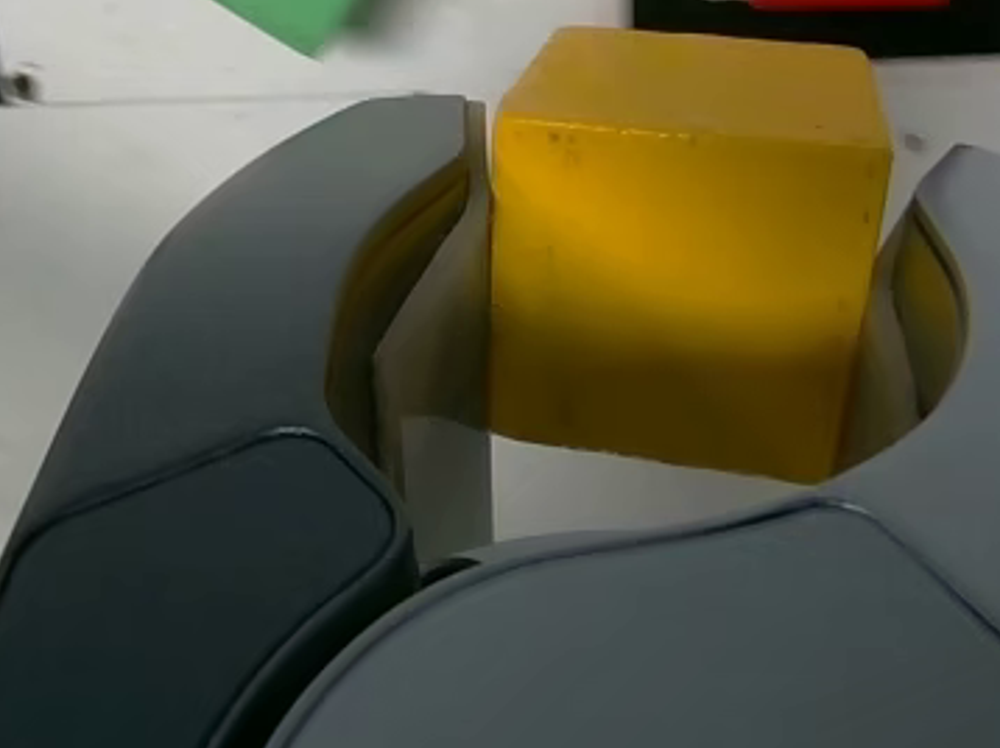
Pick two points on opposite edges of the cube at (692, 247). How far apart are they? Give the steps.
Real size ≈ 3.5 cm
Edge pixels: (493, 223), (872, 270)
Size in the image = sqrt((872 - 493)^2 + (270 - 223)^2) = 382 px
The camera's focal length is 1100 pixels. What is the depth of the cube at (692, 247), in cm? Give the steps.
Depth = focal length * real size / size in the image = 1100 * 3.5 / 382 = 10.1 cm
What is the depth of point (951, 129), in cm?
27.4
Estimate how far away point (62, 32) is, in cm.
28.7
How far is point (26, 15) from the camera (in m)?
0.286
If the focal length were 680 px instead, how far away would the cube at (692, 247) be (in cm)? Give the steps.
Depth = focal length * real size / size in the image = 680 * 3.5 / 382 = 6.2 cm
